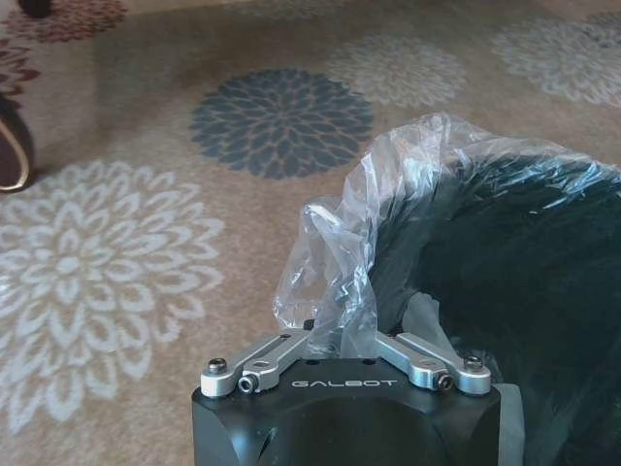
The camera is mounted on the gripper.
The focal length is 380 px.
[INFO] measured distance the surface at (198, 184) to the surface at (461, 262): 53 cm
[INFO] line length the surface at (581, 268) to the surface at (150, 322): 48 cm
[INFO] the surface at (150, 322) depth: 51 cm
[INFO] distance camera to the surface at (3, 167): 61 cm
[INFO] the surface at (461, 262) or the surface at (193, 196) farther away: the surface at (193, 196)
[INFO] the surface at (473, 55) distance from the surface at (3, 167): 104 cm
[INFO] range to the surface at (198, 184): 67 cm
